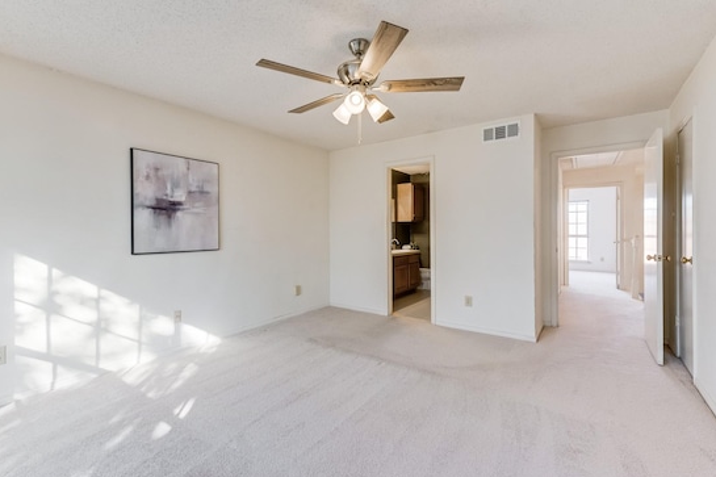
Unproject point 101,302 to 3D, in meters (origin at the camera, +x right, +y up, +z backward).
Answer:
(-2.04, -0.51, -2.60)

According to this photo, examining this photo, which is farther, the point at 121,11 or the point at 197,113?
the point at 197,113

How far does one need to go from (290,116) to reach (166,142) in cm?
120

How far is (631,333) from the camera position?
3863mm

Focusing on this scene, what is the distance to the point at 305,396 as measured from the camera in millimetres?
2368

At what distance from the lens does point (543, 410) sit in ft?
7.32

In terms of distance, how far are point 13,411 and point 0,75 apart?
2.18 m

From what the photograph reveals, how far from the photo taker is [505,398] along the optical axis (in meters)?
2.38

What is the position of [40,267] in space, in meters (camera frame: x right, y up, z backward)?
(-2.24, -0.20, -2.27)

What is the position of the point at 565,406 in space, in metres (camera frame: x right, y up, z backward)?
(1.33, -1.08, -2.29)

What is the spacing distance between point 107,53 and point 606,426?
3.86 metres

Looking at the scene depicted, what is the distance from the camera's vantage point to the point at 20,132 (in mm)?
2160

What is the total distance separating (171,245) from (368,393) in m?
2.16

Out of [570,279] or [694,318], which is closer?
[694,318]

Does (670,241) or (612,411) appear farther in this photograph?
(670,241)

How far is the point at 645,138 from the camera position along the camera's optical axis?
3584 mm

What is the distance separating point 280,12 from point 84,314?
2.56m

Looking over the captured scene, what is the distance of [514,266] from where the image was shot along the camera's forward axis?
11.9 feet

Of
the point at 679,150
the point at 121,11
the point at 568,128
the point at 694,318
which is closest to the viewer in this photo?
the point at 121,11

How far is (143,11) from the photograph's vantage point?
170 centimetres

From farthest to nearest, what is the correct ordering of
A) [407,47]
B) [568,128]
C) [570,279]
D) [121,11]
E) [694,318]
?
1. [570,279]
2. [568,128]
3. [694,318]
4. [407,47]
5. [121,11]

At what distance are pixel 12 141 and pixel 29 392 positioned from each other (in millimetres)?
1717

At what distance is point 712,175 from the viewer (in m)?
2.19
